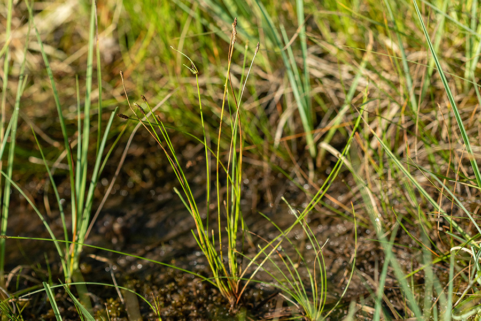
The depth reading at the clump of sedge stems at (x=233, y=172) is 31.9 centimeters.
